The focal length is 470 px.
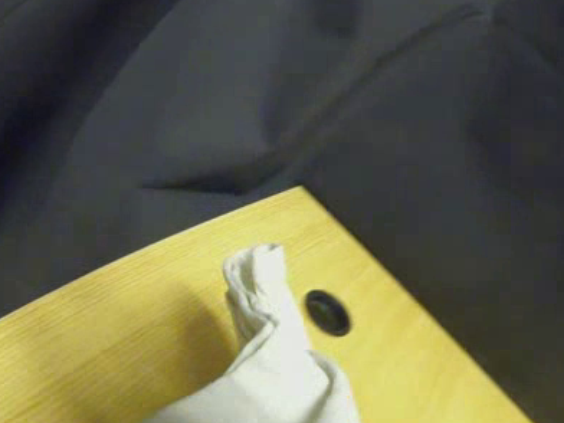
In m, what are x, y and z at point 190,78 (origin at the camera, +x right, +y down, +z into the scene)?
(-0.098, -0.160, 0.459)

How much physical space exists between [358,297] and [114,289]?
281 mm

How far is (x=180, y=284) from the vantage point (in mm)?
376

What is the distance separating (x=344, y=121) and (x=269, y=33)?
143mm

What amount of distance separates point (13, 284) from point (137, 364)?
1.249ft

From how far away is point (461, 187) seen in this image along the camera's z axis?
474 mm

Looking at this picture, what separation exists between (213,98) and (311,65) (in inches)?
4.13

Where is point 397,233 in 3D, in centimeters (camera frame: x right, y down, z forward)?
(13.8, 2.8, 53.9)

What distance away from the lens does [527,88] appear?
15.71 inches

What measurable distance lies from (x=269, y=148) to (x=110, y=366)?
12.45 inches

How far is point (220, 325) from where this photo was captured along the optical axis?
0.360 m

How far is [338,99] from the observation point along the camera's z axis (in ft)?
1.606

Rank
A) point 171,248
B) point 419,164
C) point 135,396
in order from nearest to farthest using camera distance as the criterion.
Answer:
1. point 135,396
2. point 171,248
3. point 419,164

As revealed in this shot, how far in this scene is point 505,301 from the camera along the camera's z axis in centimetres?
47.9

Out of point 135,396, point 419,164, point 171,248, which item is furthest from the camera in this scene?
point 419,164

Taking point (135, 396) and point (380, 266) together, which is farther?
point (380, 266)

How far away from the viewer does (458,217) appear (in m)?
0.488

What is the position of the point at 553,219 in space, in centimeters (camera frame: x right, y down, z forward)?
(27.5, -0.4, 41.8)

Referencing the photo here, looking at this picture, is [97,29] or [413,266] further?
[413,266]

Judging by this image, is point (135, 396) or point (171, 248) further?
point (171, 248)

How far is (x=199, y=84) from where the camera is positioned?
0.462m

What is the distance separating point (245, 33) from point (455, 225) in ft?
1.076

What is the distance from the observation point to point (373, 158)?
51.7cm
